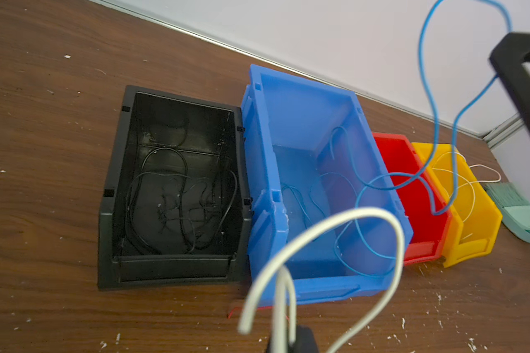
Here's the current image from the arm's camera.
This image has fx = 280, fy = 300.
For the blue bin at (321, 287), the stationary target, which direction must the red bin at (421, 252) be moved horizontally in the image? -> left
To place the blue bin at (321, 287) at the black bin at (170, 280), which direction across the image would it travel, left or right? -> left
With the blue bin at (321, 287) as the goal, is the required motion of the yellow bin at (472, 245) to the left or to the right in the image? -> left
